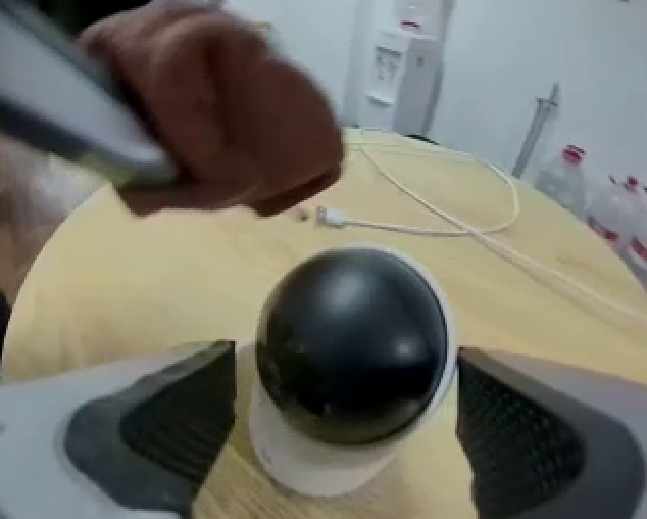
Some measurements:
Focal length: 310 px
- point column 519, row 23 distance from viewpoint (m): 1.053
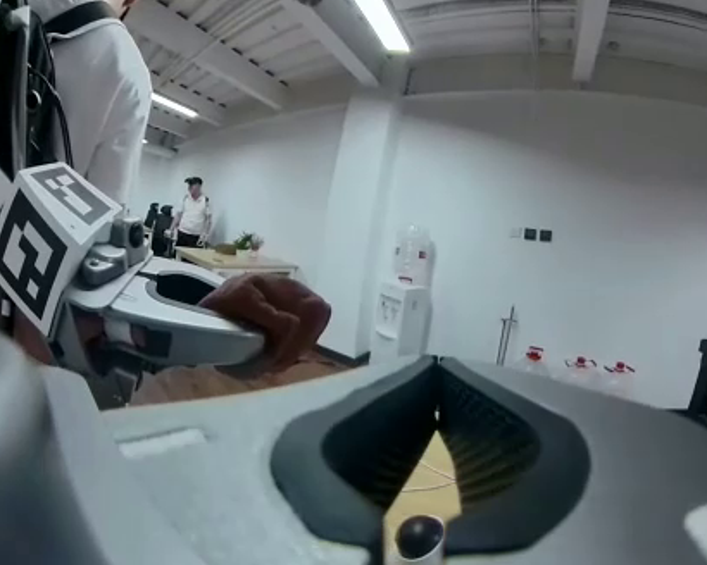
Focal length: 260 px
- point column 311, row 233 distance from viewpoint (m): 2.693
